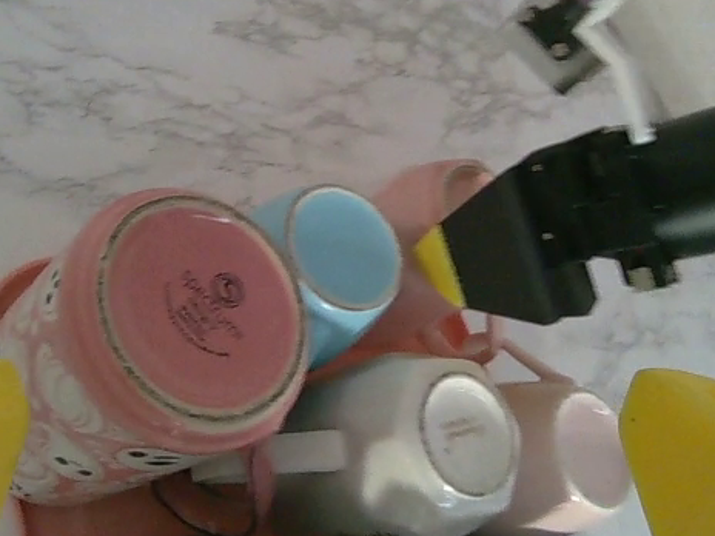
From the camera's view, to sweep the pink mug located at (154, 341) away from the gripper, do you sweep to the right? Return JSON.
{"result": "no"}
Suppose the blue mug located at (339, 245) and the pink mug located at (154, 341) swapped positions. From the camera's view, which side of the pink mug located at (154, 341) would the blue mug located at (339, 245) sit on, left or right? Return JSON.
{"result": "left"}
